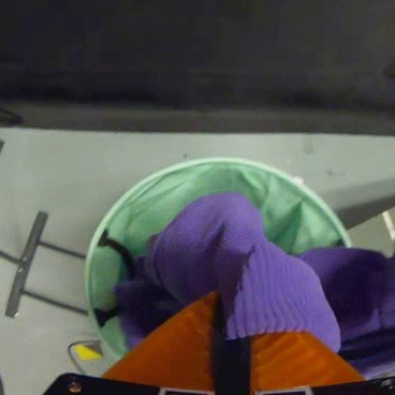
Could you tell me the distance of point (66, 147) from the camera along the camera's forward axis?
957 mm

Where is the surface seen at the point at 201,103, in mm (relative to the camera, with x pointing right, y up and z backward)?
(7, 286, -891)

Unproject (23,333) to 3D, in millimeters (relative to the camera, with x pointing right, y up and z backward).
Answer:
(-463, -416, -754)

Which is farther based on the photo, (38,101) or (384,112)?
(384,112)

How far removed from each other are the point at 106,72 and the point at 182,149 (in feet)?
1.369

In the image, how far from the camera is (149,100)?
0.831 m

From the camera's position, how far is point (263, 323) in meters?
0.123

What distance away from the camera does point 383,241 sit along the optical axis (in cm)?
66.4

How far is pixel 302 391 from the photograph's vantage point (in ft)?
0.259

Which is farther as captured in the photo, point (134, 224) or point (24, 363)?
point (24, 363)

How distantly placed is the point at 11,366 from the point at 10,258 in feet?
1.160

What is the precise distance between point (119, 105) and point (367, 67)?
0.666 m

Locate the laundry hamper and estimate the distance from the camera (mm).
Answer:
(153, 201), 500 mm

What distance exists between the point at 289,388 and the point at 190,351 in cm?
3.8

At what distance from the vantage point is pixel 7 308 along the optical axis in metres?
0.766

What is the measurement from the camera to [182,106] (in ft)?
2.929

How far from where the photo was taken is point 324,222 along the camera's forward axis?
50.1 centimetres

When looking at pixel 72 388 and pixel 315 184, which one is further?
pixel 315 184
